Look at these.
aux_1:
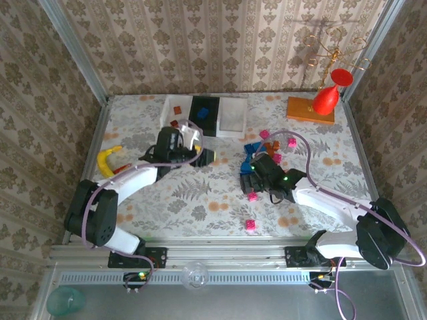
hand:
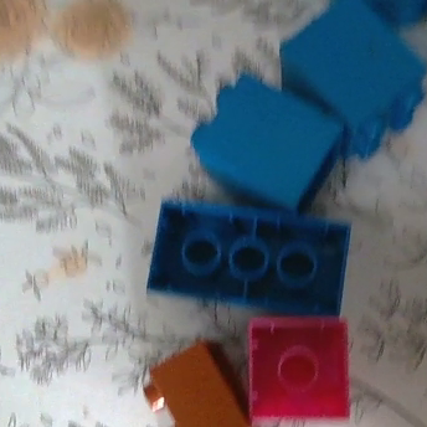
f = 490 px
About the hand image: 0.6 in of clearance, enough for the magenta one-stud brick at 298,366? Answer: No
